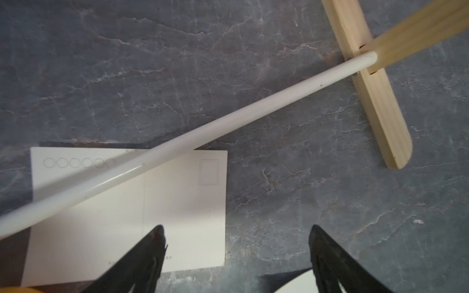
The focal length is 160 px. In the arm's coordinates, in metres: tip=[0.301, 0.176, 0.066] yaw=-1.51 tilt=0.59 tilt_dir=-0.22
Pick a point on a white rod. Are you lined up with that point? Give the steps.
White rod: pixel (43, 209)
Going straight down, the gripper lands at: (226, 209)
Gap right in the image: about -0.123 m
Gap up in the image: about 0.010 m
Image right, in the arm's axes = (cos(yaw), sin(yaw)) = (cos(-1.51), sin(-1.51)) = (0.061, -0.998)
Image up, in the arm's axes = (-sin(yaw), cos(yaw)) = (0.998, 0.061)
Move = gap right * image right + gap up * image up = -0.123 * (0.061, -0.998) + 0.010 * (0.998, 0.061) = (0.002, 0.123) m
Goal = tip + move = (0.301, 0.176) + (0.002, 0.123) = (0.303, 0.299) m
Distance to move = sqrt(0.002^2 + 0.123^2) = 0.123 m
Lined up (within 0.02 m)? 0.123 >= 0.02, so no
